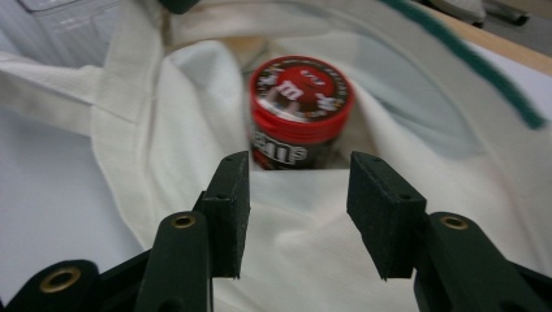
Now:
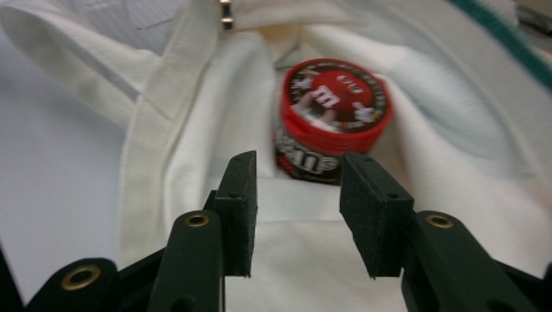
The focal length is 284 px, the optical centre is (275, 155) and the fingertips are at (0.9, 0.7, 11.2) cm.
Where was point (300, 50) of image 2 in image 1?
[268, 52]
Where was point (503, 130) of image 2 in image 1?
[455, 111]
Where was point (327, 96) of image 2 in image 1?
[291, 90]
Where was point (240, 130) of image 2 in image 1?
[212, 128]
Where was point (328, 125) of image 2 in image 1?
[294, 116]
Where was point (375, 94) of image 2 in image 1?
[337, 84]
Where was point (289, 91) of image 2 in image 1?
[256, 88]
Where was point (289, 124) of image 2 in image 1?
[258, 118]
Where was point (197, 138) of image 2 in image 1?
[169, 137]
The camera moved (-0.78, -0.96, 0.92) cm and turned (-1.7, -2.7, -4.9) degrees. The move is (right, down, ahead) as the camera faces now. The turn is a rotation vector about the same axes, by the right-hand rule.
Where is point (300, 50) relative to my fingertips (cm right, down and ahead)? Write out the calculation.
In image 1: (268, 52)
Lens distortion: small
With the camera's turn undone = (268, 52) rotated by (1.7, 2.7, 4.9) degrees = (291, 43)
Disparity in x = 291 - 300 = -9 px, too small to triangulate
Depth by eye ~ 26.6 cm
Right of the camera ~ 2.3 cm
Down from the camera ~ -10.0 cm
From the fingertips = (right, down, depth) - fingertips = (2.3, -10.0, 26.6) - (0.9, 0.7, 11.2) = (1.4, -10.7, 15.4) cm
Between the fingers? no
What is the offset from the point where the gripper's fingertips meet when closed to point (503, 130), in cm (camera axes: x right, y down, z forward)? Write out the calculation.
In image 1: (455, 111)
Lens distortion: small
With the camera's turn undone = (455, 111) rotated by (1.7, 2.7, 4.9) degrees = (479, 118)
Disparity in x = 479 - 503 = -24 px
Pixels from centre = 479 - 275 = 204 px
Depth = (focal length * move right - pixels from centre * move ahead) / disparity = (284 * (-0.78) - 204 * 0.92) / (-24) = (-221.52 - 187.68) / (-24) = -409.2 / (-24) = 17.1 cm
Right of the camera ~ 13.9 cm
Down from the camera ~ -1.5 cm
From the fingertips = (right, down, depth) - fingertips = (13.9, -1.5, 17.1) - (0.9, 0.7, 11.2) = (13.0, -2.2, 5.9) cm
Between the fingers? no
